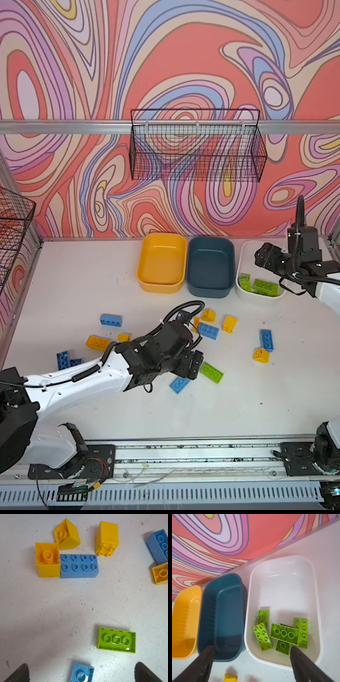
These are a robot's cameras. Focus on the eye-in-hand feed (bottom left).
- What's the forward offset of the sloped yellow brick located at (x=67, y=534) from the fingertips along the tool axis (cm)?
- 16.1 centimetres
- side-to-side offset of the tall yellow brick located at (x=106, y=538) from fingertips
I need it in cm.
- 4.6 centimetres right
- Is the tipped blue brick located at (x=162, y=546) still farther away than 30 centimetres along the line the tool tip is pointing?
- nope
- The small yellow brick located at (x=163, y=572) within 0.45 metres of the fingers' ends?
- yep
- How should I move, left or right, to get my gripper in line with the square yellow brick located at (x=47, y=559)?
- left
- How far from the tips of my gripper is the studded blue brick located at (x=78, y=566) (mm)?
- 145 millimetres
